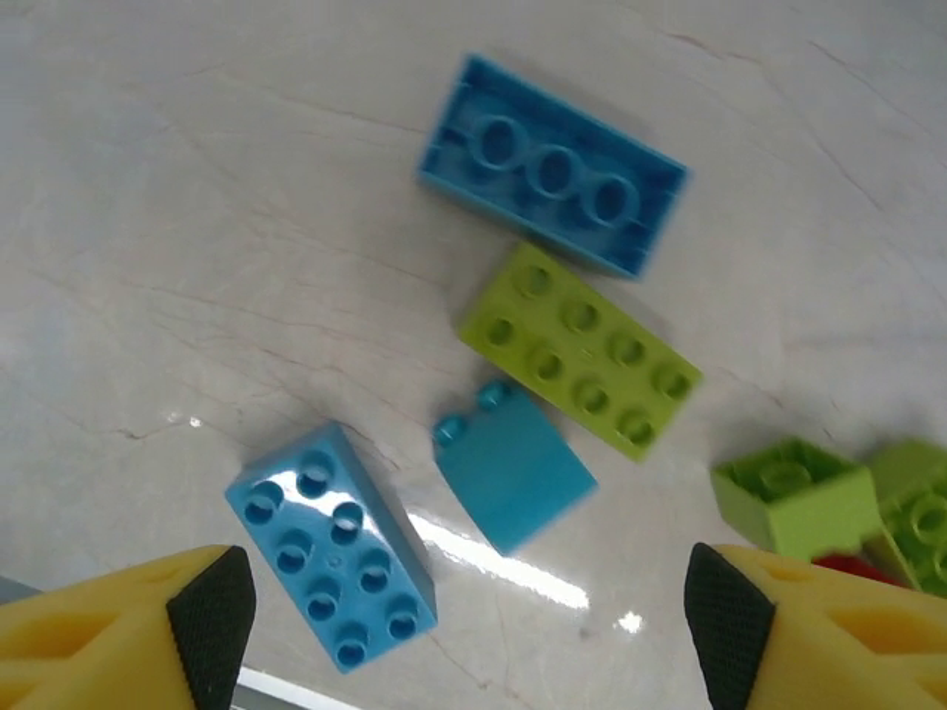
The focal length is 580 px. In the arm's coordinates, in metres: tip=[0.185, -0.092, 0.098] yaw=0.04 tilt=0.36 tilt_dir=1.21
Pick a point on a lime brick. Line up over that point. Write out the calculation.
Lime brick: at (582, 349)
Going straight down, the gripper lands at: (431, 452)
Error right in the picture ≈ 0.040 m
Error up in the picture ≈ 0.029 m
Picture right, in the arm's axes = (cos(yaw), sin(yaw)) = (cos(0.04), sin(0.04)) = (0.999, 0.040)
Picture up, in the arm's axes = (-sin(yaw), cos(yaw)) = (-0.040, 0.999)
Move = error right × picture right + error up × picture up = 0.040 × (0.999, 0.040) + 0.029 × (-0.040, 0.999) = (0.039, 0.031) m
Goal = tip + move = (0.185, -0.092) + (0.039, 0.031) = (0.224, -0.061) m
Distance to move = √(0.039² + 0.031²) = 0.050 m
Lined up before moving (within 0.02 m)? 0.050 ≥ 0.02, so no
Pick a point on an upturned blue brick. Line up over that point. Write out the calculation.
Upturned blue brick: at (551, 161)
Going straight down, the gripper lands at: (431, 452)
Error right in the picture ≈ 0.030 m
Error up in the picture ≈ 0.077 m
Picture right, in the arm's axes = (cos(yaw), sin(yaw)) = (cos(0.04), sin(0.04)) = (0.999, 0.040)
Picture up, in the arm's axes = (-sin(yaw), cos(yaw)) = (-0.040, 0.999)
Move = error right × picture right + error up × picture up = 0.030 × (0.999, 0.040) + 0.077 × (-0.040, 0.999) = (0.027, 0.078) m
Goal = tip + move = (0.185, -0.092) + (0.027, 0.078) = (0.212, -0.014) m
Distance to move = √(0.027² + 0.078²) = 0.083 m
Lined up before moving (within 0.02 m)? 0.083 ≥ 0.02, so no
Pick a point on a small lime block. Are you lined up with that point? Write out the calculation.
Small lime block: at (790, 496)
Going straight down, the gripper lands at: (431, 452)
Error right in the picture ≈ 0.098 m
Error up in the picture ≈ -0.012 m
Picture right, in the arm's axes = (cos(yaw), sin(yaw)) = (cos(0.04), sin(0.04)) = (0.999, 0.040)
Picture up, in the arm's axes = (-sin(yaw), cos(yaw)) = (-0.040, 0.999)
Move = error right × picture right + error up × picture up = 0.098 × (0.999, 0.040) + (-0.012) × (-0.040, 0.999) = (0.098, -0.008) m
Goal = tip + move = (0.185, -0.092) + (0.098, -0.008) = (0.283, -0.100) m
Distance to move = √(0.098² + (-0.008)²) = 0.098 m
Lined up (within 0.02 m)? 0.098 ≥ 0.02, so no
